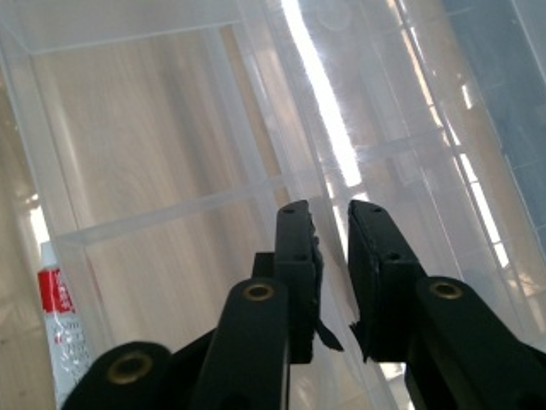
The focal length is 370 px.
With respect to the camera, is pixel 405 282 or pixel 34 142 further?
pixel 34 142

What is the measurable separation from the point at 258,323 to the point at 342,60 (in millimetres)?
299

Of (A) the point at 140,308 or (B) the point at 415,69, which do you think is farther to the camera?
(B) the point at 415,69

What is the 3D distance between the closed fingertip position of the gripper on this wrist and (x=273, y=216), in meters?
0.174

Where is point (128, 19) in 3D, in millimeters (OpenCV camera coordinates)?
(-111, -144, 294)

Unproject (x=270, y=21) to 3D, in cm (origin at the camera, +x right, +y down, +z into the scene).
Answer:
(-0.2, -15.5, 31.3)

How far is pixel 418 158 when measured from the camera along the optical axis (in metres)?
0.315

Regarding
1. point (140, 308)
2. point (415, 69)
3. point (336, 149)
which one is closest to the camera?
point (140, 308)

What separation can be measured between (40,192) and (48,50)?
0.346 ft

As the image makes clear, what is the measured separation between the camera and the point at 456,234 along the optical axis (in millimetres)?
310

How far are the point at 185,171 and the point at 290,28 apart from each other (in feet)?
0.502

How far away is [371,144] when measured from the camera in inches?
12.17

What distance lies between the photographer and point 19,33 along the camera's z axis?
10.98 inches

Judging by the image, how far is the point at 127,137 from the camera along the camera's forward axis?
278 millimetres

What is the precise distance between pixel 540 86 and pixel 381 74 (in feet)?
0.535

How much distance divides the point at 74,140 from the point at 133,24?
0.102 m

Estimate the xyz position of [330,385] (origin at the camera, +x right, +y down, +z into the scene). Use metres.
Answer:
(0.043, 0.134, 0.273)

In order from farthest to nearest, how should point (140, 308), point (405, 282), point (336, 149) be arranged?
point (336, 149), point (140, 308), point (405, 282)

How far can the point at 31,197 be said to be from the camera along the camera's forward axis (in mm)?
262

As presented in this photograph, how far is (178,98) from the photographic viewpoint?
0.289 metres

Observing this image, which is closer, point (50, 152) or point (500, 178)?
point (50, 152)

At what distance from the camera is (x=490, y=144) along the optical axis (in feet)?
1.071

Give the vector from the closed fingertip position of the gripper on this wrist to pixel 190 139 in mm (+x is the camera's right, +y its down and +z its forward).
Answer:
(-78, -56, 174)

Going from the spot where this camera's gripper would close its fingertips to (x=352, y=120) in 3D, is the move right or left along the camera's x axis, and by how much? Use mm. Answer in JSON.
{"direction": "right", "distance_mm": 51}

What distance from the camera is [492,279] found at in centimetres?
30.9

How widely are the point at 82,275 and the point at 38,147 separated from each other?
3.73 inches

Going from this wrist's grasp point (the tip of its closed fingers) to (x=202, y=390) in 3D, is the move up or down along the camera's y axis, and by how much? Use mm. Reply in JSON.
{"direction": "down", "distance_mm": 18}
